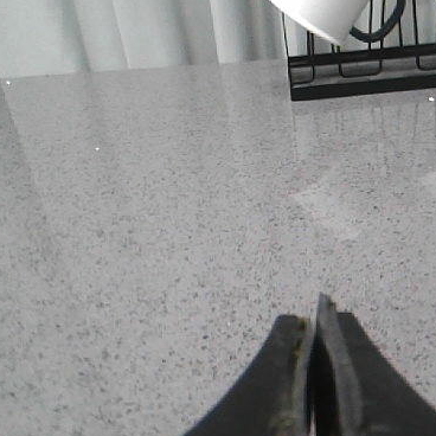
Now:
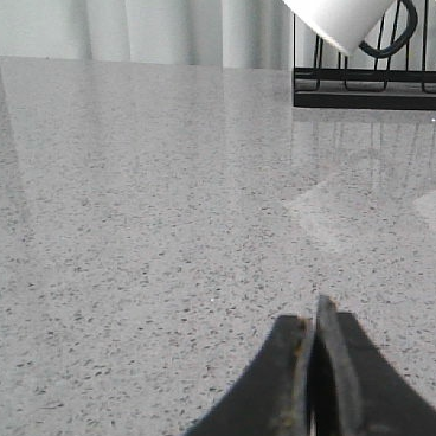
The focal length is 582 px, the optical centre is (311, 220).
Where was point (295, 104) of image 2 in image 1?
[293, 99]
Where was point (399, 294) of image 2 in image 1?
[407, 298]
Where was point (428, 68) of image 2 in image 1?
[422, 39]
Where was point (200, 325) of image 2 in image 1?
[220, 351]
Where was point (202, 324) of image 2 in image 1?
[221, 350]
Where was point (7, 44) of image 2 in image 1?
[6, 64]
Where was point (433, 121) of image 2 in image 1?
[431, 100]
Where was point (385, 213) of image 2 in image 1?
[389, 212]
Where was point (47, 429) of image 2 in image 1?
out of view
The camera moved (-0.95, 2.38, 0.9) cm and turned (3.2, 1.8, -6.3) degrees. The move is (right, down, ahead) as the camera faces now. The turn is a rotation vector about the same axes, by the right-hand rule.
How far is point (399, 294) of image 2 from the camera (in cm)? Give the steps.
In image 1: (407, 298)
Lens distortion: small
With the camera's turn undone = (407, 298) rotated by (-3.2, -1.8, 6.3) degrees = (378, 340)
Disparity in y = 340 - 294 = 46 px
Pixels from centre = 340 - 220 = 120 px
Depth = (focal length · move down - pixels from centre · move ahead) / disparity = (582 · 2.38 - 120 · 0.9) / 46 = (1385.16 - 108) / 46 = 1277.16 / 46 = 27.8 cm
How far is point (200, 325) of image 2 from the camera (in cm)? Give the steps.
In image 1: (220, 351)
Lens distortion: small
With the camera's turn undone = (220, 351) rotated by (-3.2, -1.8, 6.3) degrees = (184, 374)
Disparity in y = 374 - 325 = 49 px
Pixels from centre = 374 - 220 = 154 px
Depth = (focal length · move down - pixels from centre · move ahead) / disparity = (582 · 2.38 - 154 · 0.9) / 49 = (1385.16 - 138.6) / 49 = 1246.56 / 49 = 25.4 cm
